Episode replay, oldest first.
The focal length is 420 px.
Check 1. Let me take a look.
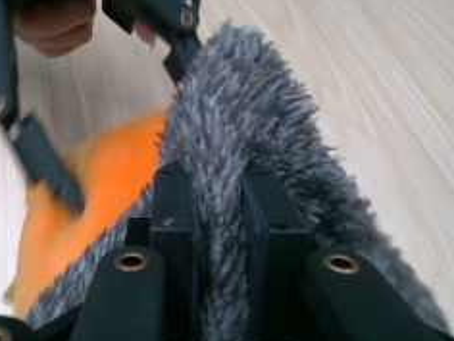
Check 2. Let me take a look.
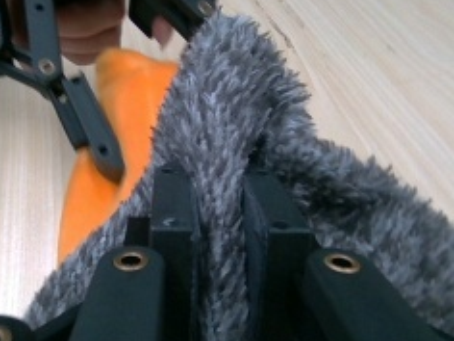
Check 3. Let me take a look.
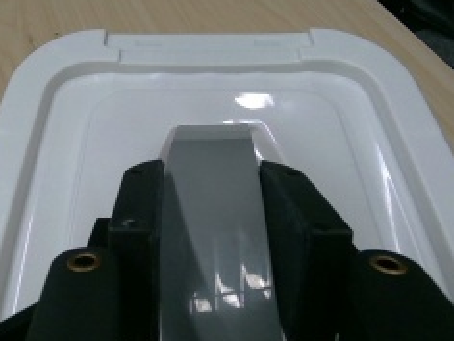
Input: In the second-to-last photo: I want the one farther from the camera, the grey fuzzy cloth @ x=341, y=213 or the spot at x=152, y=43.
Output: The spot at x=152, y=43.
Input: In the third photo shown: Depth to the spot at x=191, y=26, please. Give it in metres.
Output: About 0.398 meters.
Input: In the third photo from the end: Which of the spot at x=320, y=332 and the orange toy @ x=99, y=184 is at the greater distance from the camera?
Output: The orange toy @ x=99, y=184.
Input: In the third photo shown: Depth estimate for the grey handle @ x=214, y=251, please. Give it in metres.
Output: About 0.087 meters.
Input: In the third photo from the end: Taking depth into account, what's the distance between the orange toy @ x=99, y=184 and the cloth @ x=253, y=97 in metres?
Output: About 0.065 meters.
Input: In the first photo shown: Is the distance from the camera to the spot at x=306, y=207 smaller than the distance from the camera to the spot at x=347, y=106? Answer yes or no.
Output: Yes.
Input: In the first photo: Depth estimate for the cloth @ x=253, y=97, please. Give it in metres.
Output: About 0.092 meters.
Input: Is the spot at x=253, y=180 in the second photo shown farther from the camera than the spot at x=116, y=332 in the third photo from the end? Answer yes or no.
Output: Yes.
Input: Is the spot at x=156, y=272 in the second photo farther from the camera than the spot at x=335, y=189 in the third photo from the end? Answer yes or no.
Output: No.
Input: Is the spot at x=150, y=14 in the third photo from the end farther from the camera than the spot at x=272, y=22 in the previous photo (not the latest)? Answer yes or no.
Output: No.
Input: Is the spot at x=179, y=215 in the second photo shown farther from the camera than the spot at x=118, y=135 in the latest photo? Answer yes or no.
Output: No.
